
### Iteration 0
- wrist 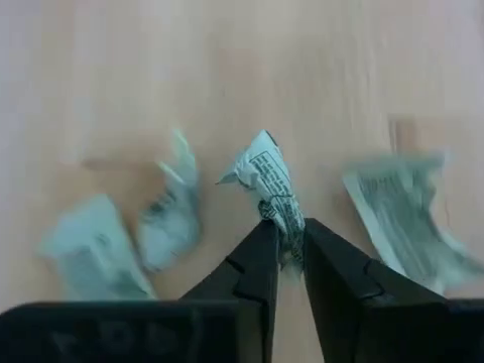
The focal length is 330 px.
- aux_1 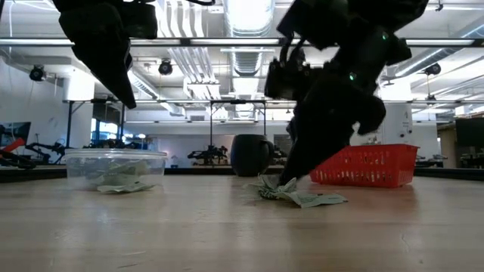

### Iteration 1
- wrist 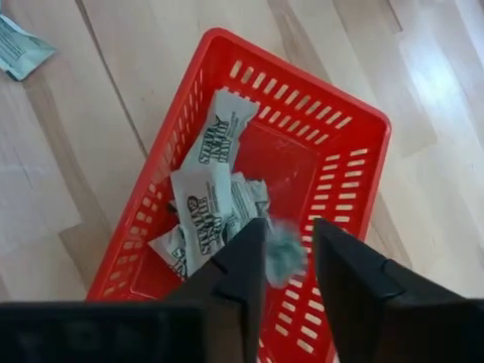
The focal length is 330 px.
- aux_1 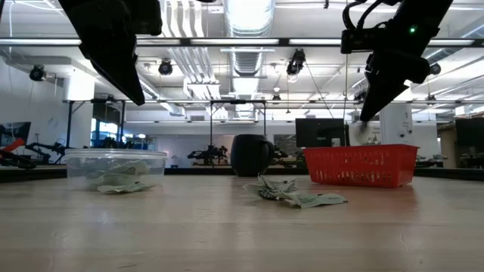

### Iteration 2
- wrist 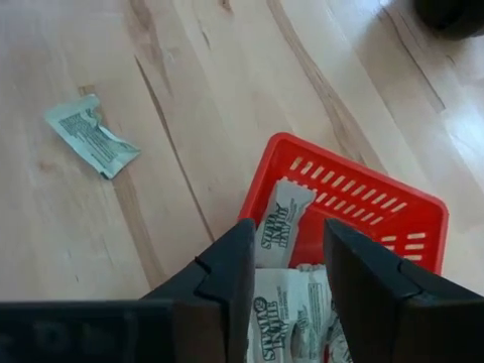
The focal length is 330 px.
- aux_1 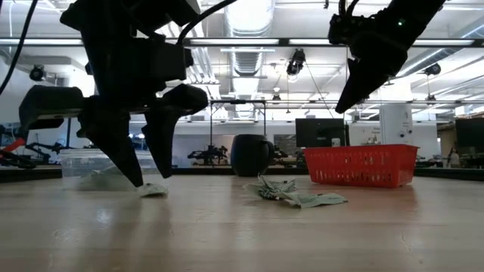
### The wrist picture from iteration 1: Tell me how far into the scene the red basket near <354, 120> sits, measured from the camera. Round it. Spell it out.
Eighteen centimetres.

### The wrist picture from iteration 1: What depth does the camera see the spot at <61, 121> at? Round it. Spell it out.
Nineteen centimetres.

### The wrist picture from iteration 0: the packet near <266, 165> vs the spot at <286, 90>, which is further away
The spot at <286, 90>.

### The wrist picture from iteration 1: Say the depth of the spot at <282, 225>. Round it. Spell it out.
Twenty-one centimetres.

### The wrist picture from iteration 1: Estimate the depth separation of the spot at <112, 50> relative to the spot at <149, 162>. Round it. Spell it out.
Five centimetres.

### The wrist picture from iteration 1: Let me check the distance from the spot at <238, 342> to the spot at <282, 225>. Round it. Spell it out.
Sixteen centimetres.

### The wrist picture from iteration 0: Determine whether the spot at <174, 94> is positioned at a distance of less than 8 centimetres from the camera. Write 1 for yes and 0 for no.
0

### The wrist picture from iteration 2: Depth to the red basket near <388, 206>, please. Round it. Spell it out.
Twenty centimetres.

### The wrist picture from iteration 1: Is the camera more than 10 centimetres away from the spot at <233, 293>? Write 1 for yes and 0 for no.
0

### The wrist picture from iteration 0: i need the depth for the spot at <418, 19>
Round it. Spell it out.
Thirteen centimetres.

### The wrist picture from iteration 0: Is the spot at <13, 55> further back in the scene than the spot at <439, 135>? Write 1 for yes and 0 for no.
1

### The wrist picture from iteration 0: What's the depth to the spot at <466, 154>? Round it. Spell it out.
Twelve centimetres.

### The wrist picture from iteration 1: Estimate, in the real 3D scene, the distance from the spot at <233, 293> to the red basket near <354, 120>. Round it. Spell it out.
Fifteen centimetres.

